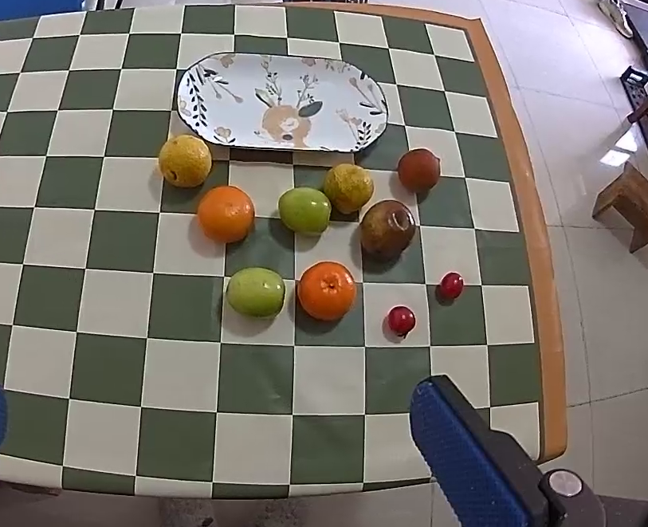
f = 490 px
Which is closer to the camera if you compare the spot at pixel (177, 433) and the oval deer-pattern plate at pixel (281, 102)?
The spot at pixel (177, 433).
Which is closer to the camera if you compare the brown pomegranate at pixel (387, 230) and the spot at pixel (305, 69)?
The brown pomegranate at pixel (387, 230).
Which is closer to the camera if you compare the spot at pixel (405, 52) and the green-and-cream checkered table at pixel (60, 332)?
The green-and-cream checkered table at pixel (60, 332).
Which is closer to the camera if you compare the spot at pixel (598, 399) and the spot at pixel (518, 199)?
The spot at pixel (518, 199).
